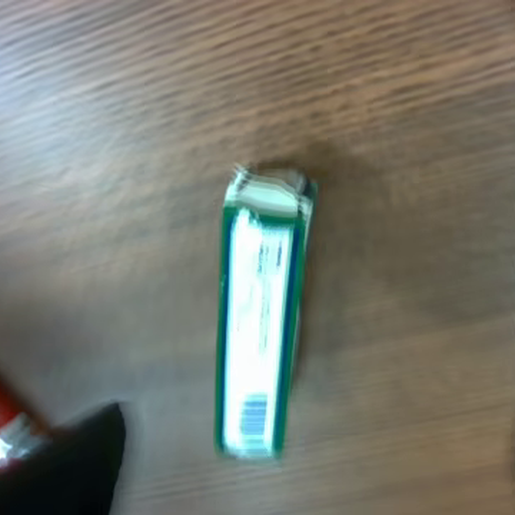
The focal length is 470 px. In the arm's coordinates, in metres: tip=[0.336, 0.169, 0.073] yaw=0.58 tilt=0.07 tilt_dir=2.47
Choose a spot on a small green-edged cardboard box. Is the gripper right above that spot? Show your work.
Small green-edged cardboard box: pixel (278, 238)
Spot straight below the gripper: (329, 270)
Offset right in the picture ≈ -0.014 m
Offset up in the picture ≈ 0.022 m
Picture right, in the arm's axes = (cos(yaw), sin(yaw)) = (cos(0.58), sin(0.58)) = (0.836, 0.548)
Picture up, in the arm's axes = (-sin(yaw), cos(yaw)) = (-0.548, 0.836)
Move = offset right * picture right + offset up * picture up = -0.014 * (0.836, 0.548) + 0.022 * (-0.548, 0.836) = (-0.024, 0.011) m
New position = tip + move = (0.336, 0.169) + (-0.024, 0.011) = (0.312, 0.180) m
Distance to move = sqrt((-0.024)^2 + 0.011^2) = 0.026 m
Lined up (within 0.02 m)? 0.026 >= 0.02, so no
